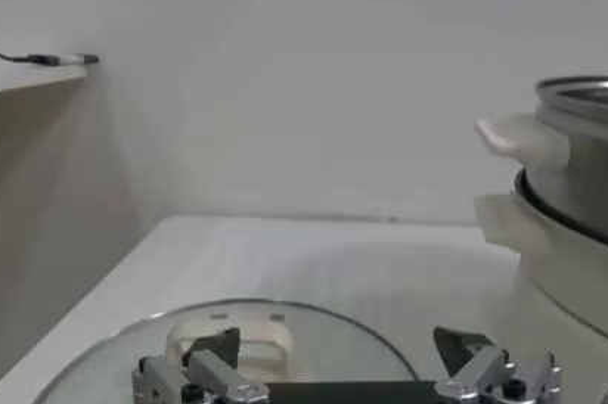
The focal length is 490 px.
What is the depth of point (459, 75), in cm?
60.9
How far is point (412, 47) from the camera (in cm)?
60.3
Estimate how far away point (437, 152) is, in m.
0.65
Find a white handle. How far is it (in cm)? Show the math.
Location: (520, 139)
Edge pixels: (483, 141), (568, 141)
Apparent span = 568 − 483 = 85 px
Actual span ≈ 4.9 cm
Depth = focal length × actual span ÷ apparent span = 490 × 4.9 ÷ 85 = 28.2 cm
